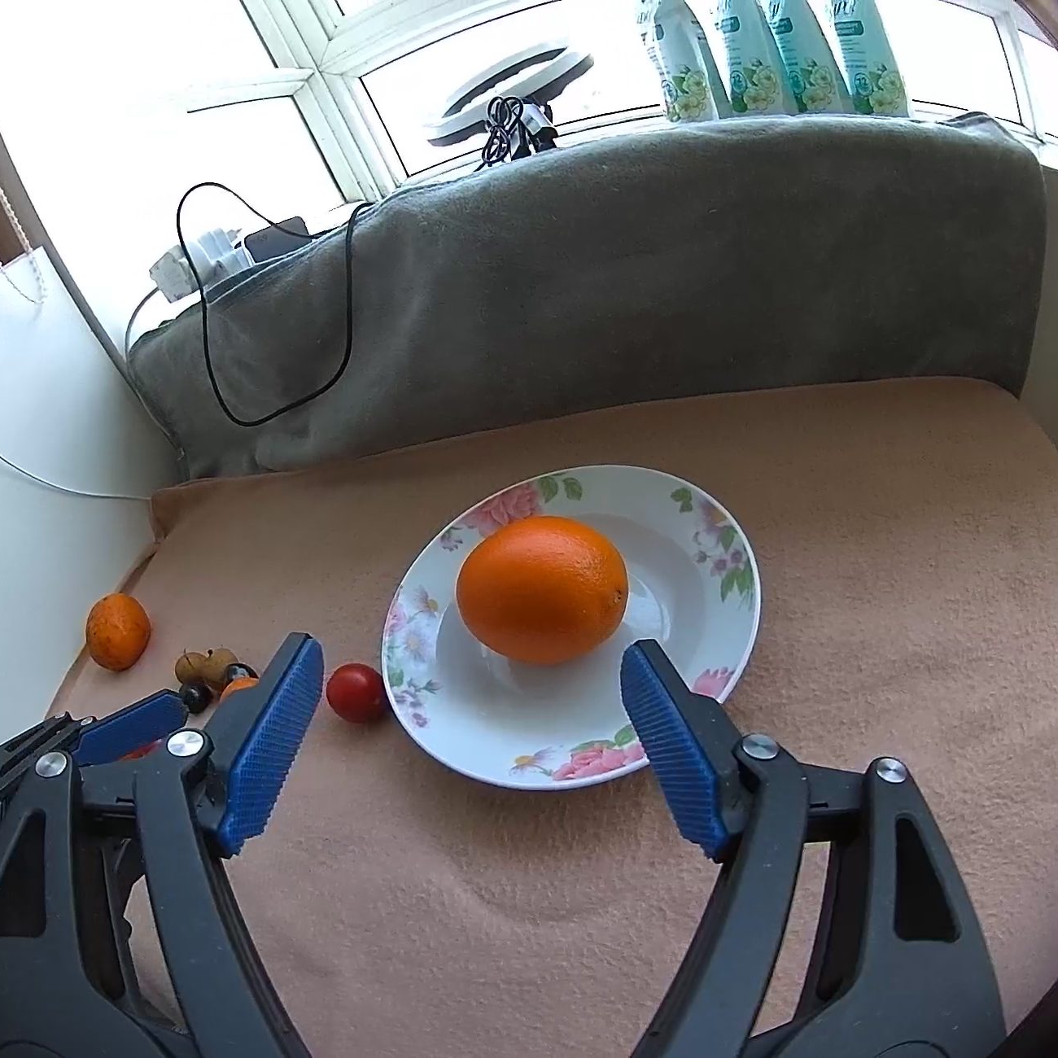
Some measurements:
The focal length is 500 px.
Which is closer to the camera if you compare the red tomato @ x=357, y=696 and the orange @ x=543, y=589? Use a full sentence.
Between the red tomato @ x=357, y=696 and the orange @ x=543, y=589, the lens is nearest to the orange.

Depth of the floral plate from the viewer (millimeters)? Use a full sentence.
From the lens, the floral plate is about 206 millimetres away.

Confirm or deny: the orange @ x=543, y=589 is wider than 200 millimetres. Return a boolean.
False

